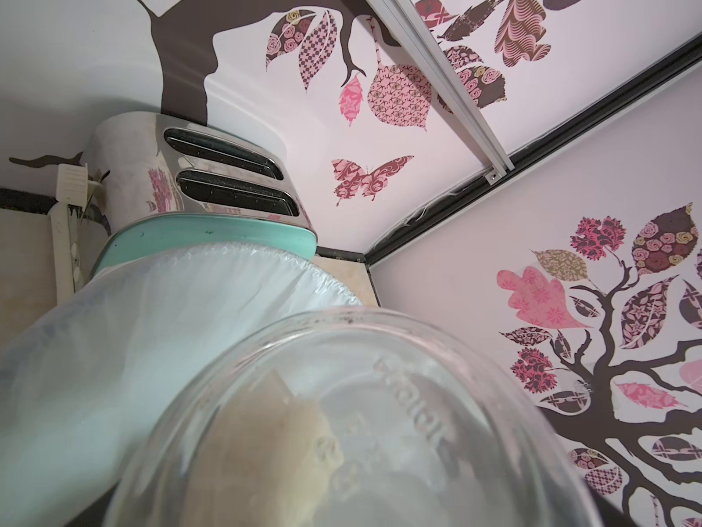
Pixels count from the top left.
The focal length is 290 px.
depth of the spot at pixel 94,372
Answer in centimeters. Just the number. 12.6
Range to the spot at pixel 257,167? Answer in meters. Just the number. 0.388
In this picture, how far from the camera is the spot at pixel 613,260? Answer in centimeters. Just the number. 59.0
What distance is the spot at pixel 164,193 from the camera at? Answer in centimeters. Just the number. 26.6
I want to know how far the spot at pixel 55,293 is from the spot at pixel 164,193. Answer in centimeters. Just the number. 18.2
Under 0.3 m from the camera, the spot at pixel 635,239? No.
